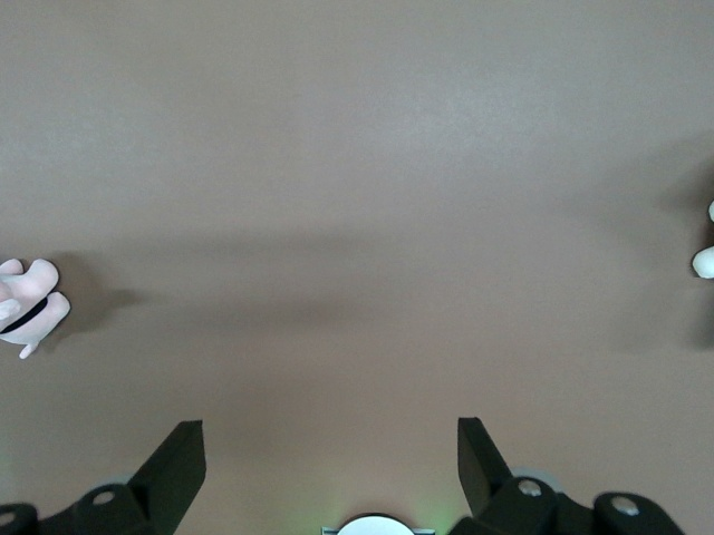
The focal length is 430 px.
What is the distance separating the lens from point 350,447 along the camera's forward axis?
0.669 meters

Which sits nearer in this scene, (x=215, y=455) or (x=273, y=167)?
(x=273, y=167)

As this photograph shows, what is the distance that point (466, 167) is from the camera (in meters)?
0.567

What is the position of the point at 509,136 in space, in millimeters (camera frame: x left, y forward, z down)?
(-193, 555, -172)

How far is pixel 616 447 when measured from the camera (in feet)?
2.115

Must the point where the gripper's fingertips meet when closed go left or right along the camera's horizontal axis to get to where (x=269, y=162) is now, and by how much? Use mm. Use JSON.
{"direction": "left", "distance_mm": 111}

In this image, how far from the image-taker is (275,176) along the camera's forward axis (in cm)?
58.4

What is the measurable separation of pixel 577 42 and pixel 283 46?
365mm

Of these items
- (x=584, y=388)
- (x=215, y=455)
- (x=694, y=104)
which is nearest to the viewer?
(x=694, y=104)

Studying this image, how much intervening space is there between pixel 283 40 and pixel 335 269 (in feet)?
0.997

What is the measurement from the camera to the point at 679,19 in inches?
20.23

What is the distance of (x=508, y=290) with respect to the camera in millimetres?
601

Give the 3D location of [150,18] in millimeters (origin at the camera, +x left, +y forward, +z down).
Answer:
(269, 549, -323)

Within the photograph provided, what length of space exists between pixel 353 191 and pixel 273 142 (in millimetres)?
124

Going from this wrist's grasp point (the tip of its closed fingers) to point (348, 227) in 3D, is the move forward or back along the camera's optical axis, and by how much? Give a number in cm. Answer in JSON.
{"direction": "forward", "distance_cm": 43.0}

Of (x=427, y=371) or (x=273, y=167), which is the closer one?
(x=273, y=167)

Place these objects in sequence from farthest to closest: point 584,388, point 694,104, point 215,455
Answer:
point 215,455
point 584,388
point 694,104

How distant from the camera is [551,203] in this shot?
1.873ft

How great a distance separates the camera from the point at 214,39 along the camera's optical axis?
1.803 feet

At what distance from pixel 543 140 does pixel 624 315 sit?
270mm

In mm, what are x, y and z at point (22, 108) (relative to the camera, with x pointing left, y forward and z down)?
(458, 582, -219)

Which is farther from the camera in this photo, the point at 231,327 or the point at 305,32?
the point at 231,327

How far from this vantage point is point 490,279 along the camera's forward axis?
0.599m

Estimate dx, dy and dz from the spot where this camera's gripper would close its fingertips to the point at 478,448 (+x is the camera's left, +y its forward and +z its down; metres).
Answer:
(-0.045, -0.038, -0.007)

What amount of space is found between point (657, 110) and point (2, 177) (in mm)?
884

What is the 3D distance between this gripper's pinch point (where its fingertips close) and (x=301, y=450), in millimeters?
565

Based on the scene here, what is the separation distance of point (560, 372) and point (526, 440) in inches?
4.72
